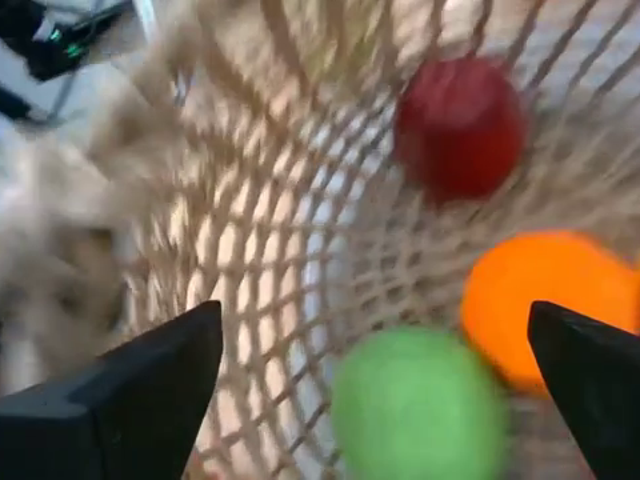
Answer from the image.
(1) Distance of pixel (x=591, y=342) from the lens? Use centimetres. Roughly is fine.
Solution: I'd say 8 cm.
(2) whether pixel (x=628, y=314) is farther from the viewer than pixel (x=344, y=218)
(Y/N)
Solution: N
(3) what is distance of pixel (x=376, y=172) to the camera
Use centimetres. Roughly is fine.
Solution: Estimated at 30 cm.
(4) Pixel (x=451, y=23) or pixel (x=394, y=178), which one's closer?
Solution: That would be pixel (x=451, y=23).
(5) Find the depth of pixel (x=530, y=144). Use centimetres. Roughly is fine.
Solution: Roughly 27 cm.
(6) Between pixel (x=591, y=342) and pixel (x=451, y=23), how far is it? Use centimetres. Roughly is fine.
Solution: Around 20 cm.
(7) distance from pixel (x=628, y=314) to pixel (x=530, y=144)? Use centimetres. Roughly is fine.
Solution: It's about 14 cm.
